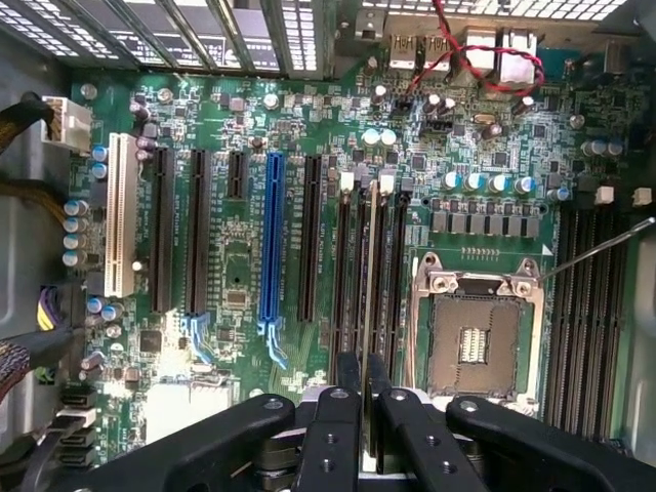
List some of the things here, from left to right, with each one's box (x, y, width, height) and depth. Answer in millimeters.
black cable bundle: [0, 328, 74, 74]; 154 mm
white power connector: [41, 96, 51, 58]; 198 mm
green motherboard: [72, 50, 576, 412]; 220 mm

